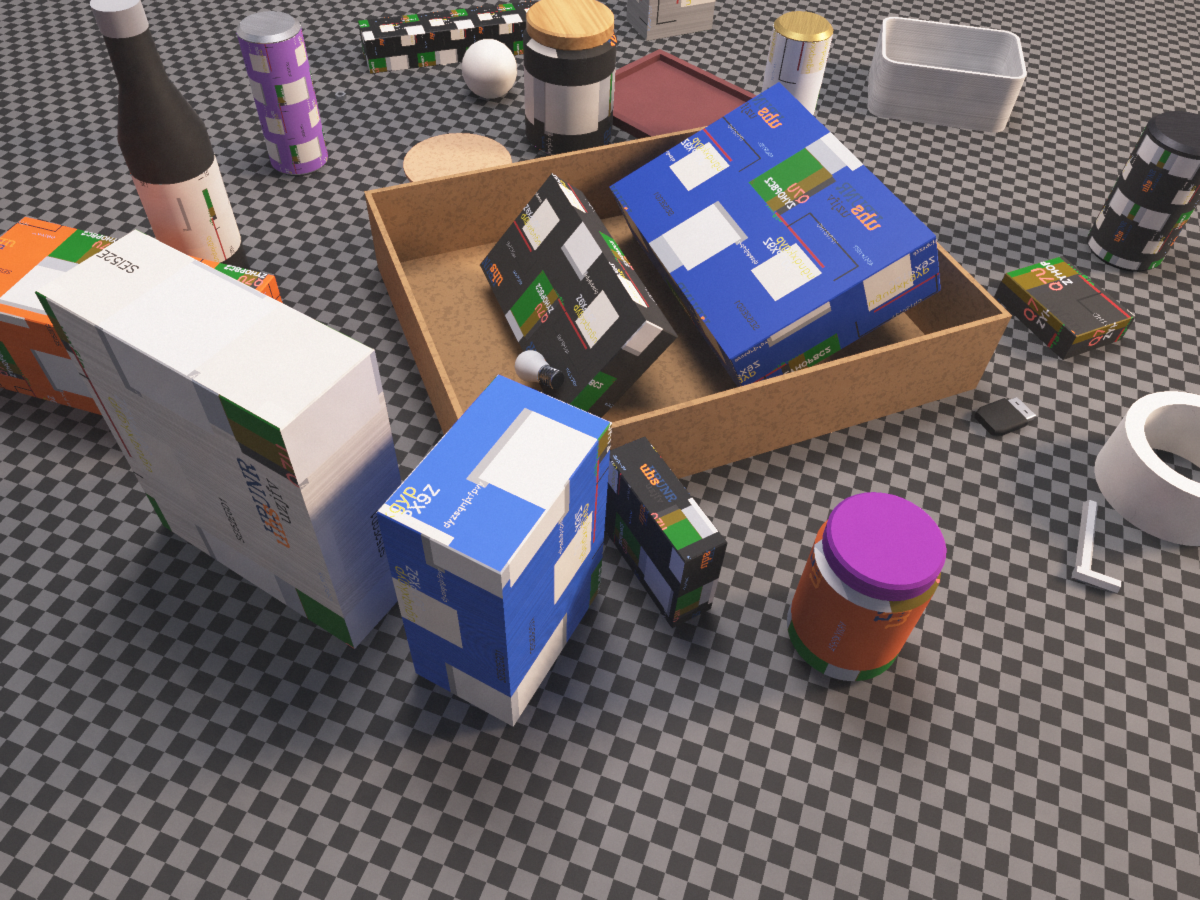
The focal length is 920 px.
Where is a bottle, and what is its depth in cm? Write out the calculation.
Pixel: (166, 144)
Endpoints: (121, 151), (204, 123)
Size in the image = √((204 − 121)² + (151 − 123)²) = 88 px
Physical size ≈ 5.9 cm
Distance from the camera = focal length × physical size / size in the image = 920 × 5.9 / 88 = 61.7 cm
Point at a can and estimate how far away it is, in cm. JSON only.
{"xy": [1151, 195], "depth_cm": 77.0}
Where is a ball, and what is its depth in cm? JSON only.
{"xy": [489, 68], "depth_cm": 93.2}
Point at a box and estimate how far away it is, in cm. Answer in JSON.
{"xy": [662, 532], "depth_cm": 53.1}
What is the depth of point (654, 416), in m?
0.59
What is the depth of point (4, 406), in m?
0.67
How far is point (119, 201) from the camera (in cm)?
83.6
